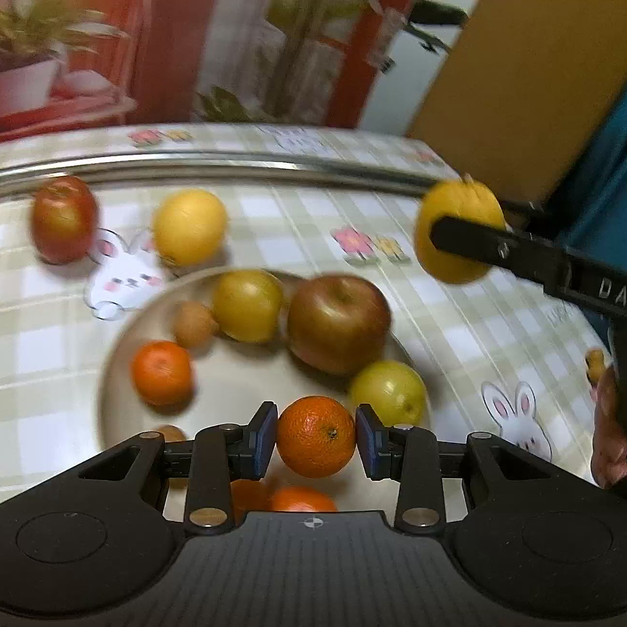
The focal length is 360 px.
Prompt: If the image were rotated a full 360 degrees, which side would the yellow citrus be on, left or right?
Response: Left

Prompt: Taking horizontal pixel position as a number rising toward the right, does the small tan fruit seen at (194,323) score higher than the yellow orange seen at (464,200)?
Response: No

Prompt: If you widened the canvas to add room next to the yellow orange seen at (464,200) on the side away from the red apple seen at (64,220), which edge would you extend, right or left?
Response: Right

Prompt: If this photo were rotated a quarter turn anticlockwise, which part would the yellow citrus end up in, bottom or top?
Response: Bottom

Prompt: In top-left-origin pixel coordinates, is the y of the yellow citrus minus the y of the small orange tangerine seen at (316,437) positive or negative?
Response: Negative

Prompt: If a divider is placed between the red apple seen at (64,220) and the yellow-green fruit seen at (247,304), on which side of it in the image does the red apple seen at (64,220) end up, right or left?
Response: Left

